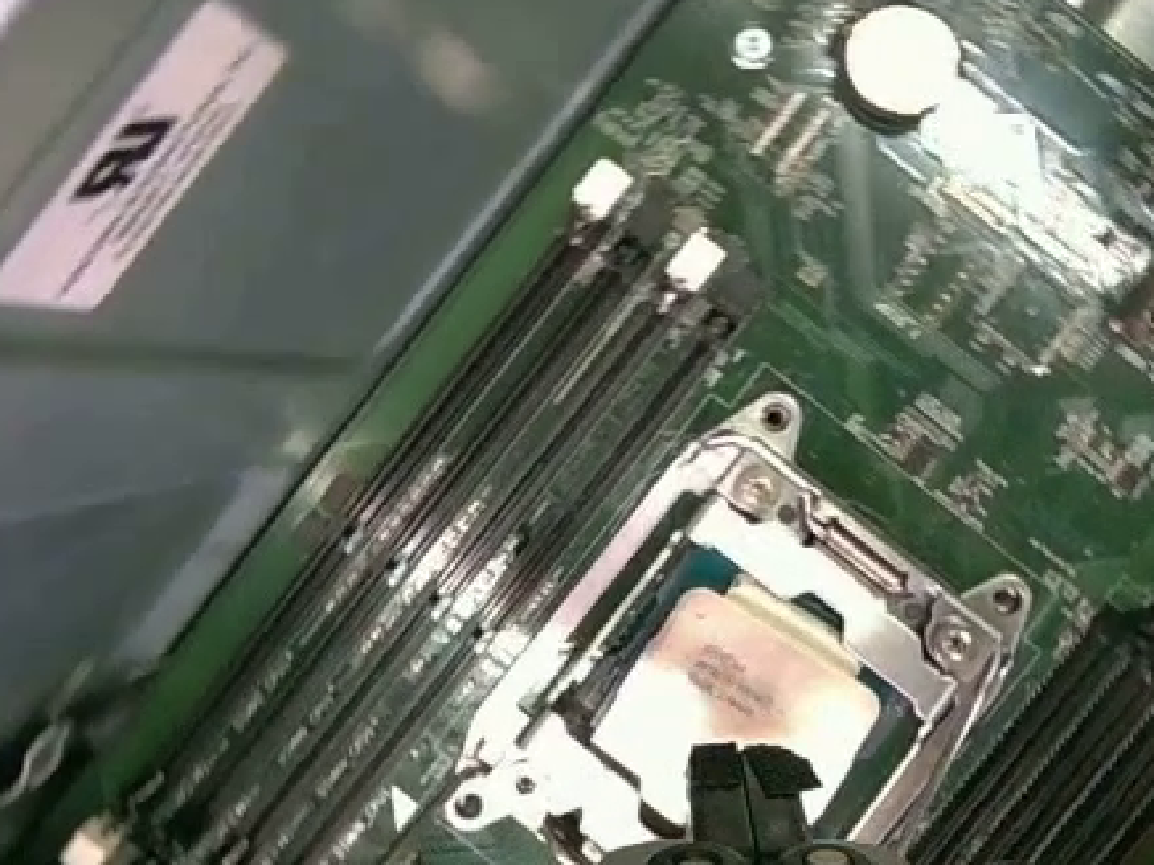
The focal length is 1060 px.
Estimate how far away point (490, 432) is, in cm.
19.7
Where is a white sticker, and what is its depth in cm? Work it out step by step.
Pixel: (199, 88)
Endpoints: (34, 306), (249, 24)
Apparent span = sqrt((249 - 34)^2 + (306 - 24)^2) = 355 px
Actual span: about 3.0 cm
Distance from the camera = focal length * actual span / apparent span = 1060 * 3.0 / 355 = 9.0 cm
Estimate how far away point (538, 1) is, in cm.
14.5
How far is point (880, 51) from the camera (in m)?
0.192
